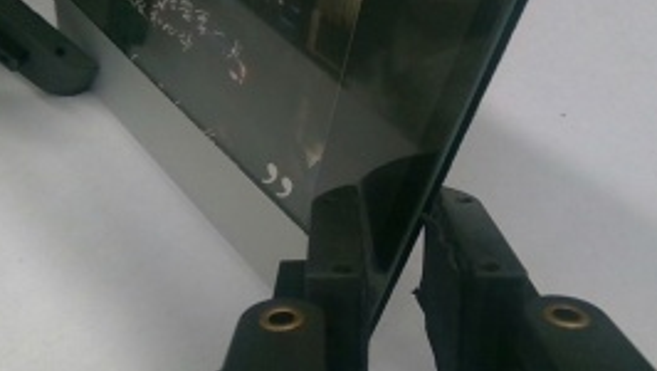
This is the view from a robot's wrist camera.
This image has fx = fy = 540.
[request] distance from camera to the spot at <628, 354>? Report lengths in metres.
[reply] 0.060
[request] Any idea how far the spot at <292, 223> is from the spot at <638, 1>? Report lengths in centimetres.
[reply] 21.9
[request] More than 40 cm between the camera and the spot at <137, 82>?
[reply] no
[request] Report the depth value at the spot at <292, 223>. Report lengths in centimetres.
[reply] 11.8
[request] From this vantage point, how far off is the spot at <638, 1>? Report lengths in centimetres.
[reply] 24.5
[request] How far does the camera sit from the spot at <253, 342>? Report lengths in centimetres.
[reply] 6.6
